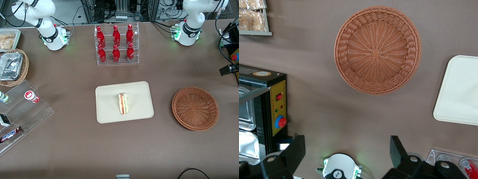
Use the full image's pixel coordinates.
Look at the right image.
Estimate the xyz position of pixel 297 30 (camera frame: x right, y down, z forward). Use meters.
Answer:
(-0.238, -0.236, 0.553)

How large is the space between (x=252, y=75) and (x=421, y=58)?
63.2 cm

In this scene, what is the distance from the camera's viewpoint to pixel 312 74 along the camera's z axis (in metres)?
0.61

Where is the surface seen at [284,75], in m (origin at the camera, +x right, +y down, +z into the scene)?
(-0.318, -0.066, 0.613)

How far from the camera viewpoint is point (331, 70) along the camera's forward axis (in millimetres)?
591

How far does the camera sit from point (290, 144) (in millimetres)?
127

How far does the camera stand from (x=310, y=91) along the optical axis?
0.64 m

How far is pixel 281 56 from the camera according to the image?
599mm

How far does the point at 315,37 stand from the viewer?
0.55 meters

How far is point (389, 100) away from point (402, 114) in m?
0.09

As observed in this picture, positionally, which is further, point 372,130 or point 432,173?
point 372,130

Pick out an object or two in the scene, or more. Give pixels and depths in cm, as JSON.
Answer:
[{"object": "tray", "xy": [459, 90], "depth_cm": 55.0}, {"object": "basket", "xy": [377, 49], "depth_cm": 52.9}]

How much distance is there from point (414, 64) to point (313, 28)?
39.2cm

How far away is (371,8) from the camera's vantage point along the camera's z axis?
1.469 feet

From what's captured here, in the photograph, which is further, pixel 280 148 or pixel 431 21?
pixel 280 148

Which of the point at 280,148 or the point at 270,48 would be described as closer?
the point at 270,48

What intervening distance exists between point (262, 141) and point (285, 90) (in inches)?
9.10

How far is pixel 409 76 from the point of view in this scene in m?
0.51
